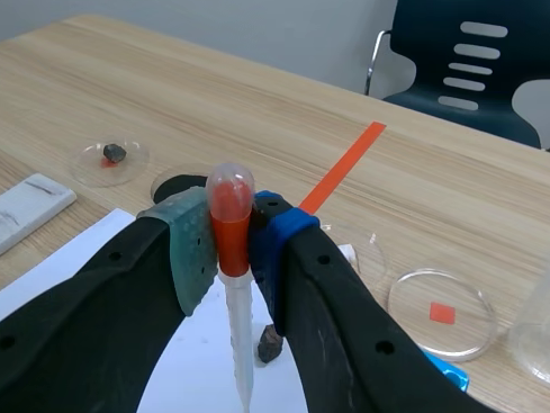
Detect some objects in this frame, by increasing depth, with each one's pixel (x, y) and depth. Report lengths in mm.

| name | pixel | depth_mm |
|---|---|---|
| blue plastic object | [266, 244] | 101 |
| blue plastic object | [453, 370] | 269 |
| dark rock | [270, 344] | 340 |
| clear petri dish | [451, 320] | 383 |
| clear petri dish | [369, 261] | 430 |
| clear petri dish | [179, 178] | 510 |
| clear petri dish | [90, 168] | 521 |
| dark rock | [115, 153] | 526 |

